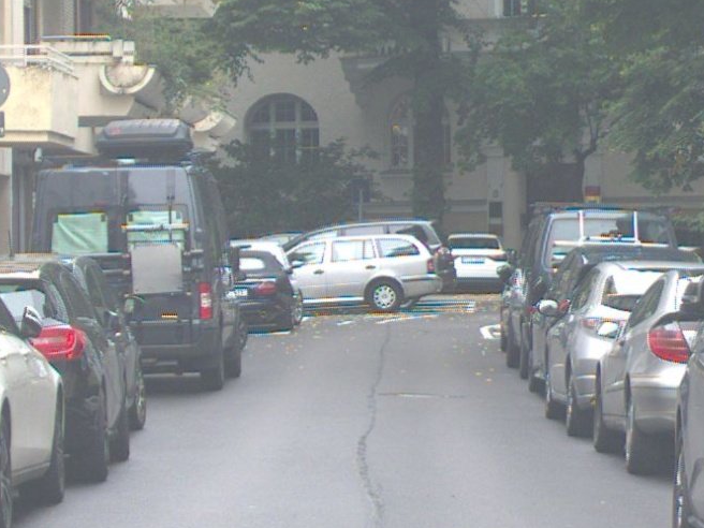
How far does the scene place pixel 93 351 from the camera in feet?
75.6

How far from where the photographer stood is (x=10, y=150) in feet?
159

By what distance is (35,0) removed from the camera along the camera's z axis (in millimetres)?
51747

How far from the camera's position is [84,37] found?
5554 cm

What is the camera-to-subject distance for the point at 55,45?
153 feet

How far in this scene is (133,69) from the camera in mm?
55378

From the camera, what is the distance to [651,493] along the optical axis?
76.8 feet

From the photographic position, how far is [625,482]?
24.4 metres
